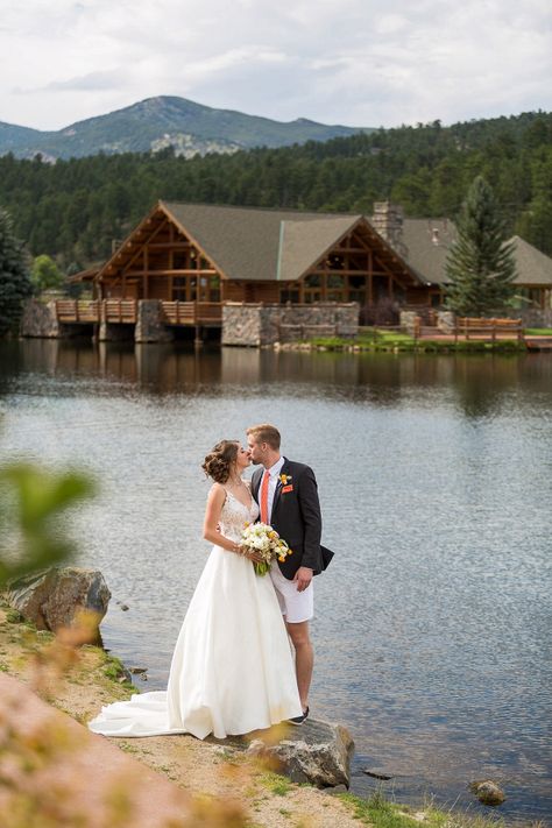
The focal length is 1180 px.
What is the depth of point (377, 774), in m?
7.832
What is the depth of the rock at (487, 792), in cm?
752.7
